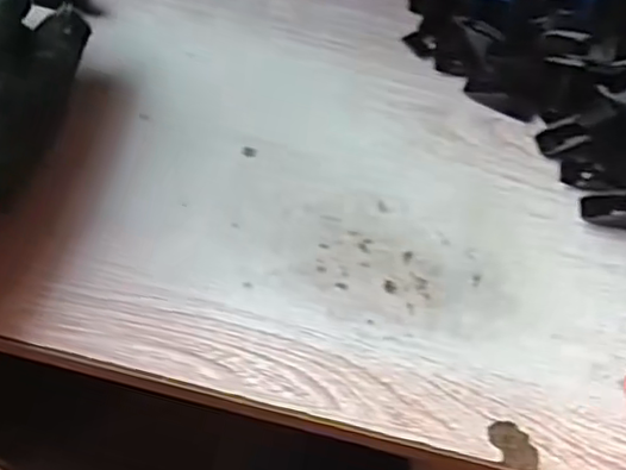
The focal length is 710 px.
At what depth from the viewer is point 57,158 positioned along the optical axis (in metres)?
0.394

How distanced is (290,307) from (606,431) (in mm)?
166

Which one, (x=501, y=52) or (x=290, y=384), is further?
(x=501, y=52)

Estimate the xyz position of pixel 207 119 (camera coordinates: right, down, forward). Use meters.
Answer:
(-0.063, -0.069, 0.422)

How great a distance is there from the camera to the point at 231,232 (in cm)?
38.5

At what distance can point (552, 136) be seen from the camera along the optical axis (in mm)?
421

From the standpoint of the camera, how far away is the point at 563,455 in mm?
341

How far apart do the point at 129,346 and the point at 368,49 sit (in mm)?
235

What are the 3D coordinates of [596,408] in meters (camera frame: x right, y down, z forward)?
(0.140, 0.086, 0.353)

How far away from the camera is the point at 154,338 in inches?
14.00

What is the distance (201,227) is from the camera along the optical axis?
1.264 feet

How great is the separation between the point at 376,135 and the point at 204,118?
0.103m

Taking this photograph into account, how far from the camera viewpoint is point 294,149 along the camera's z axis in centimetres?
41.7

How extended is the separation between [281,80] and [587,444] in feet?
0.869

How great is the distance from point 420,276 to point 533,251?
0.066m

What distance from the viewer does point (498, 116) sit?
43.2 cm

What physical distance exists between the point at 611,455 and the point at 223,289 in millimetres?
206

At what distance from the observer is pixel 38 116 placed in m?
0.383

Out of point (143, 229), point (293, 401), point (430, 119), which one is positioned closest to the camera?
point (293, 401)

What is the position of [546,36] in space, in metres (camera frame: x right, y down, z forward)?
(0.141, -0.120, 0.430)

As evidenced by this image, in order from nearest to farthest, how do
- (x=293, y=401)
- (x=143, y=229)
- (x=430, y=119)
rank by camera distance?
(x=293, y=401)
(x=143, y=229)
(x=430, y=119)

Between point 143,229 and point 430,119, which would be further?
point 430,119
